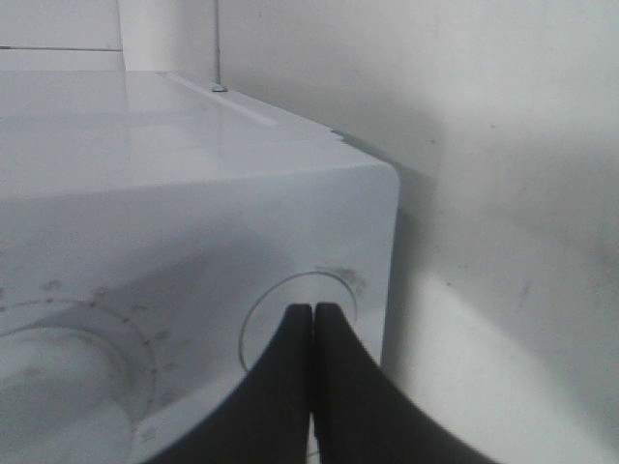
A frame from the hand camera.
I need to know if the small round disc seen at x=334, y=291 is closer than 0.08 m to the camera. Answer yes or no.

No.

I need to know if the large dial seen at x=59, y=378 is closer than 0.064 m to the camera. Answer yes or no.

No.

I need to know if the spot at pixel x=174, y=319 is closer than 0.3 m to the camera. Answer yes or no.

Yes.

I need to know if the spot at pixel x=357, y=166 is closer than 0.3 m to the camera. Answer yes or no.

Yes.

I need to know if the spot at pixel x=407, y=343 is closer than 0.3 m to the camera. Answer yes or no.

Yes.

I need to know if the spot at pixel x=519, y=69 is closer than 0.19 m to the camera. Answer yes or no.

Yes.

